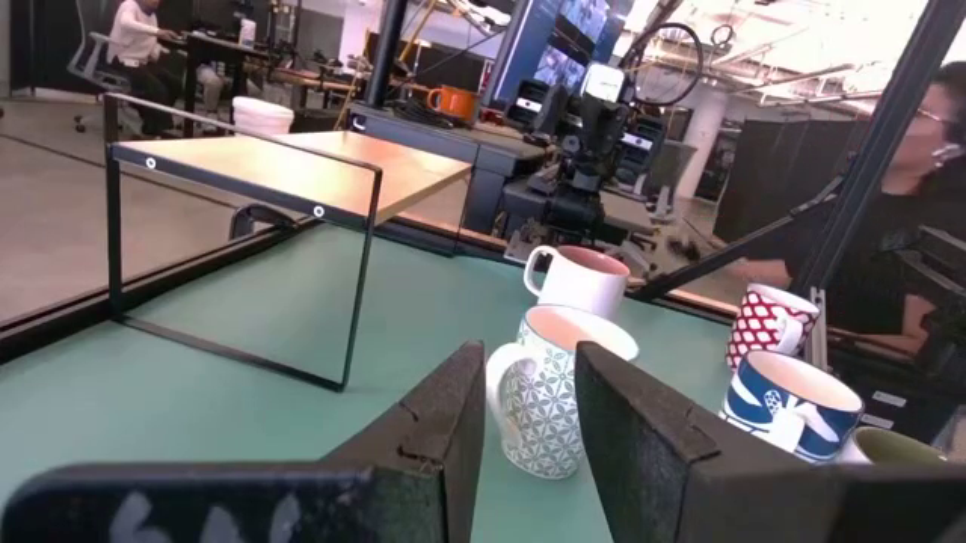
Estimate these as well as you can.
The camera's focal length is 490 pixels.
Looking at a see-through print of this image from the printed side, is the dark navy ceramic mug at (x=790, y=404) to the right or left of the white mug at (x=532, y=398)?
right
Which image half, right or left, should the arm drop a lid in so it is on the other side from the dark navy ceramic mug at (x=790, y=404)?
left
